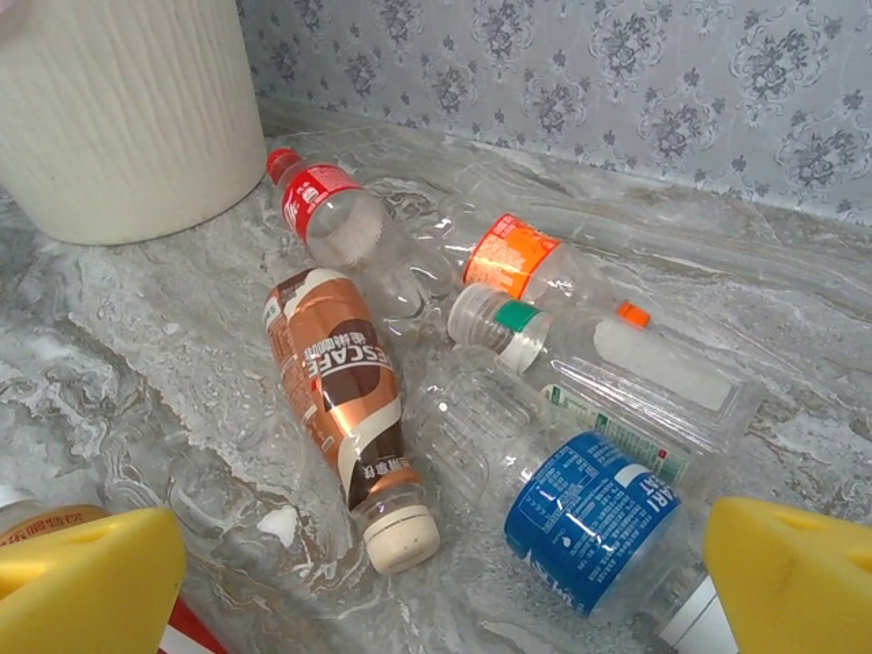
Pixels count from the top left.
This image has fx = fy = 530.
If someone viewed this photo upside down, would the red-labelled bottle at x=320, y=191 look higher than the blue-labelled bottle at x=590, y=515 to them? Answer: No
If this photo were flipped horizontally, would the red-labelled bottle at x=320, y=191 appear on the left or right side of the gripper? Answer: Right
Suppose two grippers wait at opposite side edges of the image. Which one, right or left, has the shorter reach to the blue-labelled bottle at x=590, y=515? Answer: Right
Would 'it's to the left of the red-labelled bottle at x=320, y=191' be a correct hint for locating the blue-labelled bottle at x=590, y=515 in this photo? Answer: No
